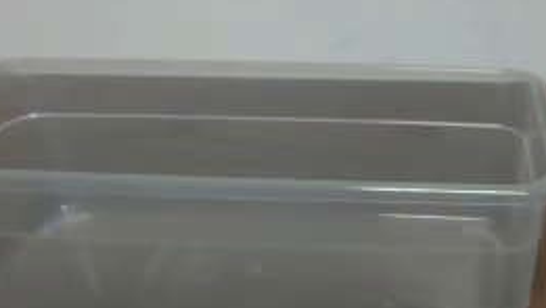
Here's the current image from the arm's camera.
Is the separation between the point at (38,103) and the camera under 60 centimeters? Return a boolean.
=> True
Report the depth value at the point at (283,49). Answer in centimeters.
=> 60.5
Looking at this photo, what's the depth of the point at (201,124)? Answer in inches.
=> 16.7
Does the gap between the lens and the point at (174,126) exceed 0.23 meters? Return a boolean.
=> True
